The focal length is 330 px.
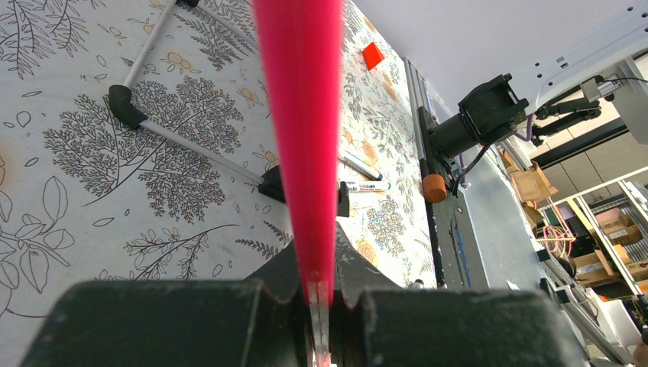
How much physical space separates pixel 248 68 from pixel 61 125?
16.6cm

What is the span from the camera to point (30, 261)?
12.4 centimetres

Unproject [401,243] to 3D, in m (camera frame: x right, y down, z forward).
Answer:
(0.079, 0.059, 0.341)

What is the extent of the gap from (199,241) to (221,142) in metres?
0.076

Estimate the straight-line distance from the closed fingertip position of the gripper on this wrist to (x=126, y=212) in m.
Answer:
0.095

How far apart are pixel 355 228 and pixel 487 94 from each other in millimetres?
349

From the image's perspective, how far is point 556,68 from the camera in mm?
453

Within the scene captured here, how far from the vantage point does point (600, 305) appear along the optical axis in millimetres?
867

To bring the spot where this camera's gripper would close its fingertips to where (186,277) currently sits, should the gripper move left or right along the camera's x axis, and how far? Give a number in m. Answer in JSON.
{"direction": "left", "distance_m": 0.068}

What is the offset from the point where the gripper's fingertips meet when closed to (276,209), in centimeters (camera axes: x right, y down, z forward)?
(-3.3, -0.3, 8.4)

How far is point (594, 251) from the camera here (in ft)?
11.293

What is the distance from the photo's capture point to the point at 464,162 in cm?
70.1

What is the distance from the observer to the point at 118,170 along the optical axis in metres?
0.164

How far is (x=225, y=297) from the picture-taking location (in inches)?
1.28

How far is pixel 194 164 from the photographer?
20.0 cm

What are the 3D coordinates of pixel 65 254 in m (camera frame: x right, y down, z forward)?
(-0.107, 0.027, 0.133)

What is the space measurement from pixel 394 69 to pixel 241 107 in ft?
1.601

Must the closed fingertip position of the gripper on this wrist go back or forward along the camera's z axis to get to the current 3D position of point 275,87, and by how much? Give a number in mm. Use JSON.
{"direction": "back", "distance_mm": 103}

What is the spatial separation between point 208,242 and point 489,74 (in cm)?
84.6

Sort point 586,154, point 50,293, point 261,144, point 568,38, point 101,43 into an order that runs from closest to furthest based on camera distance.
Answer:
point 50,293 < point 101,43 < point 261,144 < point 568,38 < point 586,154

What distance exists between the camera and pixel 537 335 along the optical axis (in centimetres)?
3.0

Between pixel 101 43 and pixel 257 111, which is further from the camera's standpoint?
pixel 257 111

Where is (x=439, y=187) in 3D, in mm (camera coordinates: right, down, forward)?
(153, 1, 443)

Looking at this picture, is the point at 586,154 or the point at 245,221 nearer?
the point at 245,221

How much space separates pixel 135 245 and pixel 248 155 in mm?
104

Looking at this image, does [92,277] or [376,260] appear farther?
[376,260]

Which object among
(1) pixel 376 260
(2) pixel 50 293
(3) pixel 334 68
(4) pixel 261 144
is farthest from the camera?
(1) pixel 376 260
